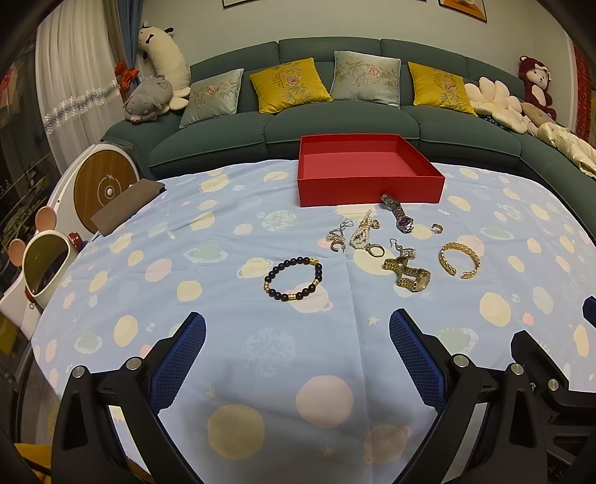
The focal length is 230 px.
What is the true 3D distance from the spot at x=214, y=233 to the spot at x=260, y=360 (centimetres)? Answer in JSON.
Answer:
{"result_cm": 21.8}
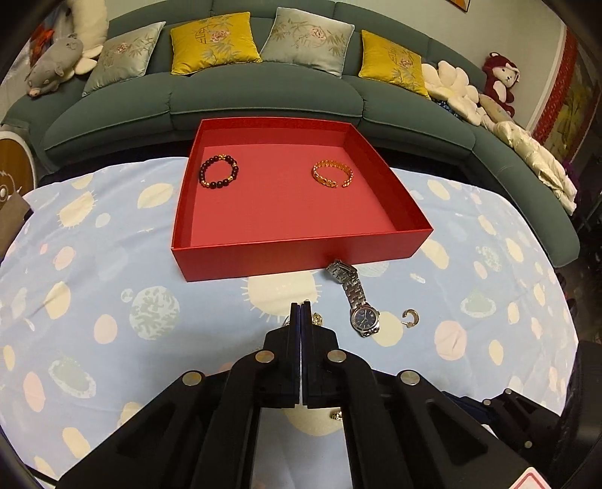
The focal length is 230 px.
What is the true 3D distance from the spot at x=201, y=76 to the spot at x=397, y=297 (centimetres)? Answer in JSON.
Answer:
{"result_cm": 96.1}
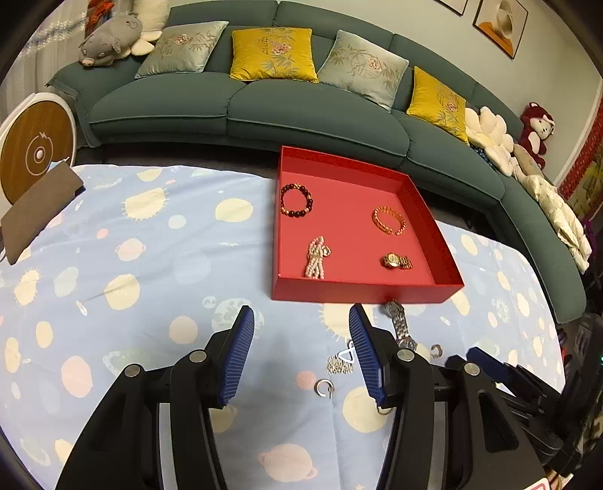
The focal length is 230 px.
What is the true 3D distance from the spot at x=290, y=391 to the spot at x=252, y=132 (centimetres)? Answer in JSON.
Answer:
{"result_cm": 80.7}
